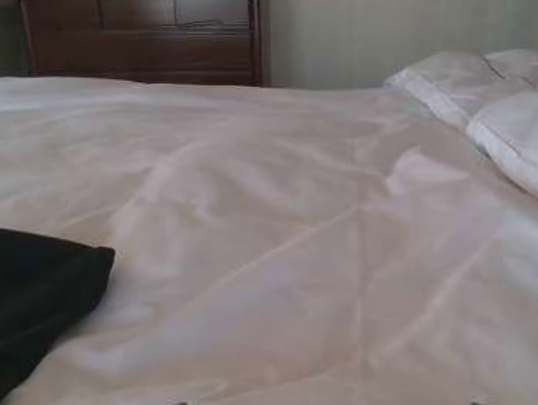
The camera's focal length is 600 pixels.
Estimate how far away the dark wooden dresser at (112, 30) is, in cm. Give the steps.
Physical size ≈ 113.0 cm
Endpoints: (26, 30), (262, 30)
Size in pixels = 262 - 26 = 236 px
Distance = focal length × physical size / size in pixels = 600 × 113.0 / 236 = 287.3 cm
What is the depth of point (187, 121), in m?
1.019
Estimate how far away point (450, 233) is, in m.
0.545
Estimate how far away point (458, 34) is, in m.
3.194
